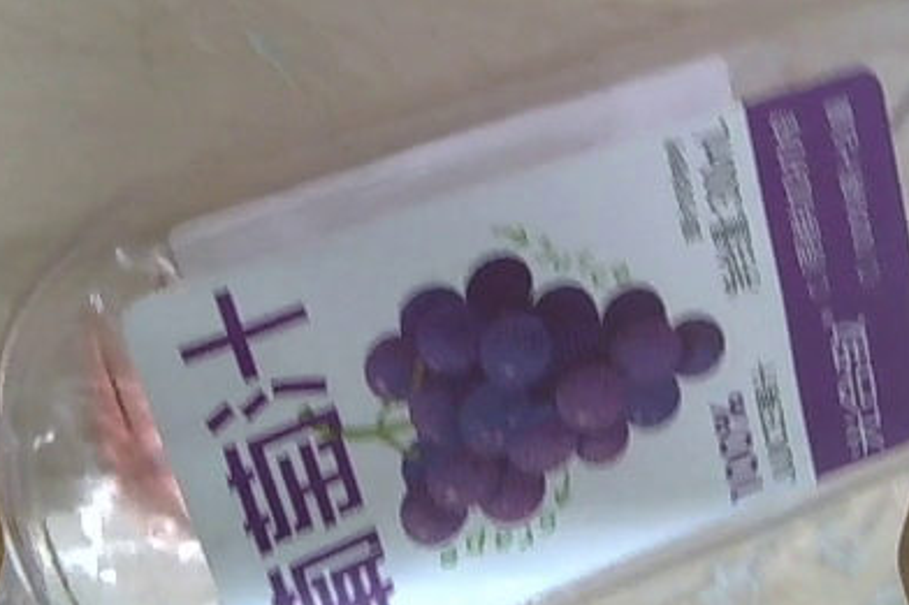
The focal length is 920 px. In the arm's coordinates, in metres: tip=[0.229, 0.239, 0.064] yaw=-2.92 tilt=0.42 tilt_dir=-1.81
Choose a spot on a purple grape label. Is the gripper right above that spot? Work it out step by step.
Purple grape label: pixel (520, 413)
Where the gripper would land: (428, 454)
Gap right in the image ~ 0.011 m
Gap up in the image ~ 0.005 m
Image right, in the arm's axes = (cos(yaw), sin(yaw)) = (cos(-2.92), sin(-2.92)) = (-0.976, -0.220)
Image up, in the arm's axes = (-sin(yaw), cos(yaw)) = (0.220, -0.976)
Move = gap right * image right + gap up * image up = 0.011 * (-0.976, -0.220) + 0.005 * (0.220, -0.976) = (-0.010, -0.007) m
New position = tip + move = (0.229, 0.239) + (-0.010, -0.007) = (0.219, 0.232) m
Length of the move = sqrt((-0.010)**2 + (-0.007)**2) = 0.012 m
Lined up (within 0.02 m)? 0.012 < 0.02, so yes
